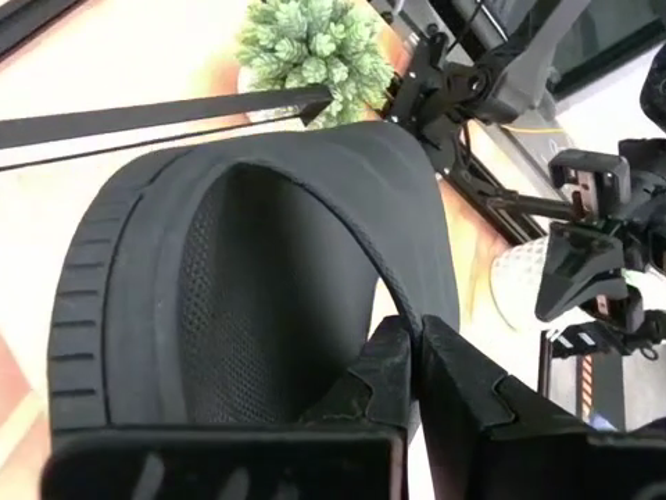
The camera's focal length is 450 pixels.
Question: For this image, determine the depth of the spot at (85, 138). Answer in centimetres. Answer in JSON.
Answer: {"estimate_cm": 21.0}

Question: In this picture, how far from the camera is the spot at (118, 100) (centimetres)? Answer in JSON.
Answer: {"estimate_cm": 40.0}

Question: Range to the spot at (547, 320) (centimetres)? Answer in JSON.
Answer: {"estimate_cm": 34.8}

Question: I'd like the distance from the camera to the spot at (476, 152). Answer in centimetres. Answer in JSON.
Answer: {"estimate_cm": 73.3}

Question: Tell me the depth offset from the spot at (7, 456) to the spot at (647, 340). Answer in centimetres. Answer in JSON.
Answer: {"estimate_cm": 51.3}

